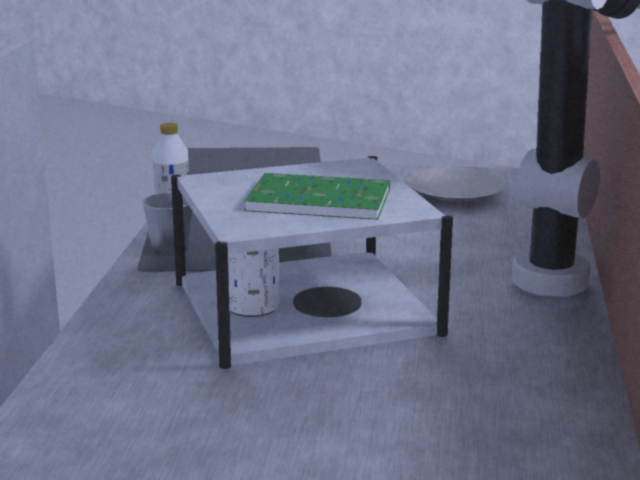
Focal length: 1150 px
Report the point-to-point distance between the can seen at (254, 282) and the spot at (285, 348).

0.11 metres

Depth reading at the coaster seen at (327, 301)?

1.59 metres

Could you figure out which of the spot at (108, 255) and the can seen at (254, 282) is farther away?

the spot at (108, 255)

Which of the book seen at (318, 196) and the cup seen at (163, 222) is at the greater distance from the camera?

the cup

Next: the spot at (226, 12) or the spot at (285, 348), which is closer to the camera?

the spot at (285, 348)

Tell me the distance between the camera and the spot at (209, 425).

1.32 metres

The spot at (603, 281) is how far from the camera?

1.67 metres

